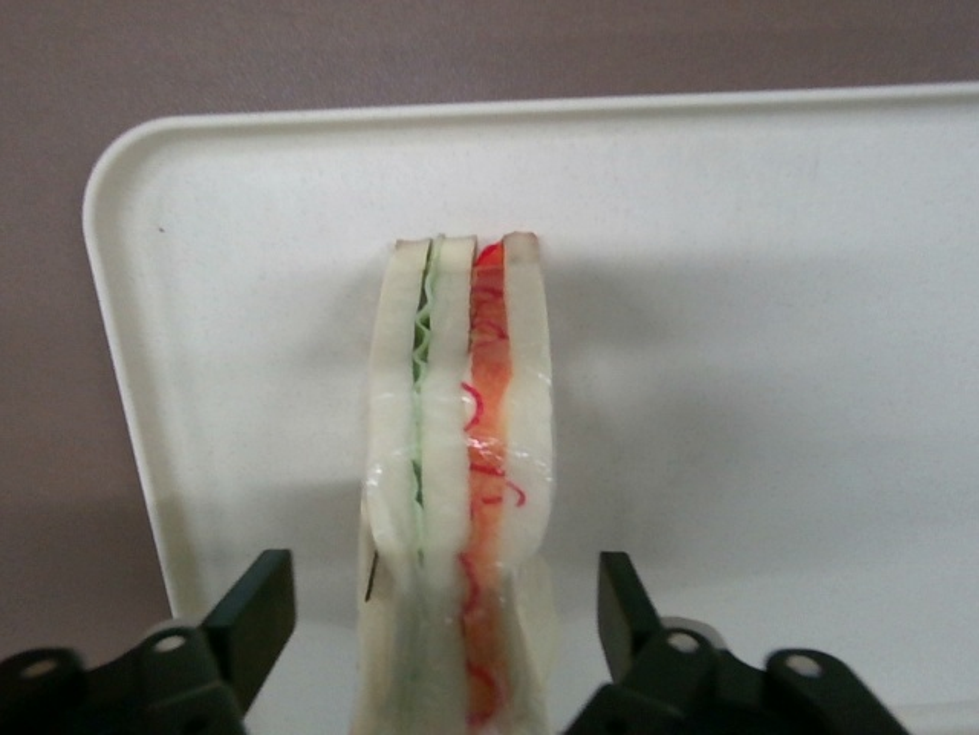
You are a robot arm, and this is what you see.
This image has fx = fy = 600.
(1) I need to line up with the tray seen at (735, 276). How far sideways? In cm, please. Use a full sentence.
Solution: The lateral move that lines the hand up with the tray seen at (735, 276) is 9.5 cm to the right.
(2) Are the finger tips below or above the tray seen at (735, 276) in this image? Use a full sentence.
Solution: In the image, the finger tips are below the tray seen at (735, 276).
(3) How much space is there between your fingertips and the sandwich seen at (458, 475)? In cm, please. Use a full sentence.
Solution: From the end effector fingertips to the sandwich seen at (458, 475) it is 3.6 cm.
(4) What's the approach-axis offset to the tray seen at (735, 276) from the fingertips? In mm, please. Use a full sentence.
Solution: Looking down the gripper's axis, the fingertips are behind the tray seen at (735, 276) by 53 mm.
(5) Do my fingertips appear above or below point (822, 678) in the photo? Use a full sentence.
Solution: The fingertips appear above point (822, 678) in the photo.
